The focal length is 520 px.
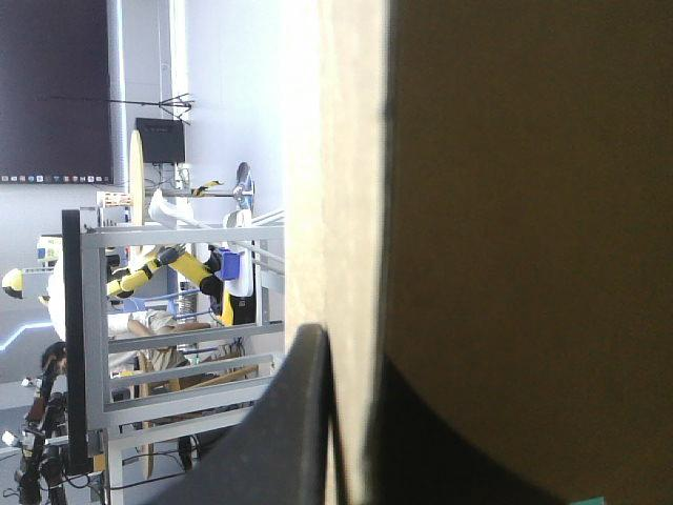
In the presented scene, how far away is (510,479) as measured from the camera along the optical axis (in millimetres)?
62

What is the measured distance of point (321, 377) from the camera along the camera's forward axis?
93 mm

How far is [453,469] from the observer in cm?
6.4

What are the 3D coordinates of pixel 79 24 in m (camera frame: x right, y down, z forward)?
(-1.960, -1.568, 4.076)

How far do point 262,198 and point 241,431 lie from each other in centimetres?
296.5

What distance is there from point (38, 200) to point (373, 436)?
181.86 inches

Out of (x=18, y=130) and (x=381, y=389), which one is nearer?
(x=381, y=389)

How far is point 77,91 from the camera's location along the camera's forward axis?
4.129m

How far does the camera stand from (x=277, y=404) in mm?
83

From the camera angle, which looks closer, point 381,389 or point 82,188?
point 381,389

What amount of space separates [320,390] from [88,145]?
4608 mm

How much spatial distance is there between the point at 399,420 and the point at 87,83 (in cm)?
467.1

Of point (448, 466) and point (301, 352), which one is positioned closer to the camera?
point (448, 466)

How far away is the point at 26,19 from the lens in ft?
12.790

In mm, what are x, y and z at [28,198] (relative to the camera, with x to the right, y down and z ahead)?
(-2339, -219, 4052)

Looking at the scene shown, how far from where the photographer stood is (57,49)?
4.029 meters

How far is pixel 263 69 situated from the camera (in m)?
2.939
